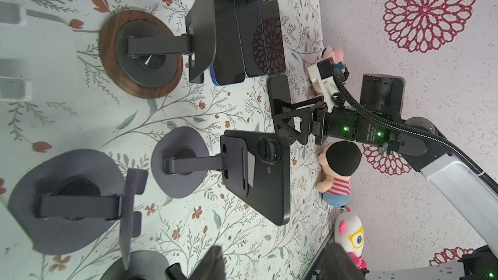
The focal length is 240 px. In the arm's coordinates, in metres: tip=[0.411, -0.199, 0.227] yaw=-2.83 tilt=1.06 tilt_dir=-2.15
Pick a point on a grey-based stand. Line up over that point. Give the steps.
Grey-based stand: at (65, 193)
Where the gripper would land: (104, 206)
Offset right in the picture ≈ -0.012 m
Offset up in the picture ≈ 0.006 m
Picture right, in the arm's axes = (cos(yaw), sin(yaw)) = (cos(-2.83), sin(-2.83)) = (-0.952, -0.307)
Picture up, in the arm's axes = (-sin(yaw), cos(yaw)) = (0.307, -0.952)
Move = offset right × picture right + offset up × picture up = -0.012 × (-0.952, -0.307) + 0.006 × (0.307, -0.952) = (0.013, -0.002) m
Goal = tip + move = (0.411, -0.199) + (0.013, -0.002) = (0.424, -0.201) m
Length of the move = √(0.013² + (-0.002)²) = 0.013 m
Lined up already (within 0.02 m)? 0.013 < 0.02, so yes
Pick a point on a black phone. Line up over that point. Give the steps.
Black phone: at (268, 154)
Where the gripper would land: (104, 206)
Offset right in the picture ≈ 0.081 m
Offset up in the picture ≈ 0.037 m
Picture right, in the arm's axes = (cos(yaw), sin(yaw)) = (cos(-2.83), sin(-2.83)) = (-0.952, -0.307)
Picture up, in the arm's axes = (-sin(yaw), cos(yaw)) = (0.307, -0.952)
Move = offset right × picture right + offset up × picture up = 0.081 × (-0.952, -0.307) + 0.037 × (0.307, -0.952) = (-0.066, -0.060) m
Goal = tip + move = (0.411, -0.199) + (-0.066, -0.060) = (0.345, -0.259) m
Length of the move = √((-0.066)² + (-0.060)²) = 0.089 m
Lined up already (within 0.02 m)? 0.089 ≥ 0.02, so no
